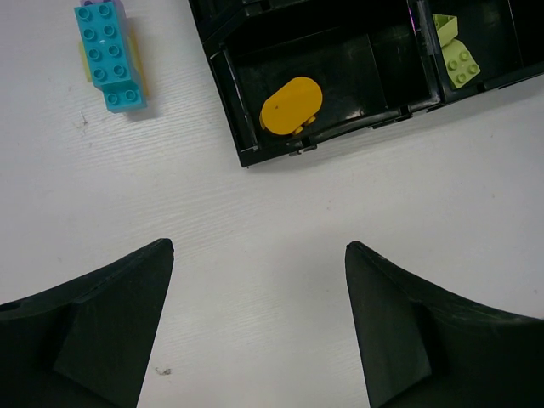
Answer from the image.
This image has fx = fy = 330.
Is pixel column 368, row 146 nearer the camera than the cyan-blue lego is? No
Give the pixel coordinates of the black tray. column 223, row 81
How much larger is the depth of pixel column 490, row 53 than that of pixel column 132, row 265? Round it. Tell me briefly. Just about 25 cm.
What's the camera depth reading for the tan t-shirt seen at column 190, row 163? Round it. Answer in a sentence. I can't see the tan t-shirt here.
